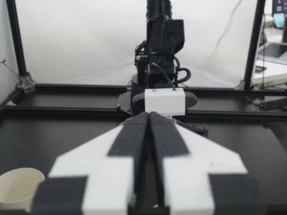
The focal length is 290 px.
How far does the surface at (49, 101) lie from the point of view of this shot? Reply in plain English. -> The camera is 78.7 cm from the surface at (49, 101).
Camera distance of the cup at (18, 188)? Reply in plain English. -> Somewhere near 42.9 cm.
How much distance separates the camera from the surface at (233, 64)? Reply in plain English. -> Depth: 88.6 cm.
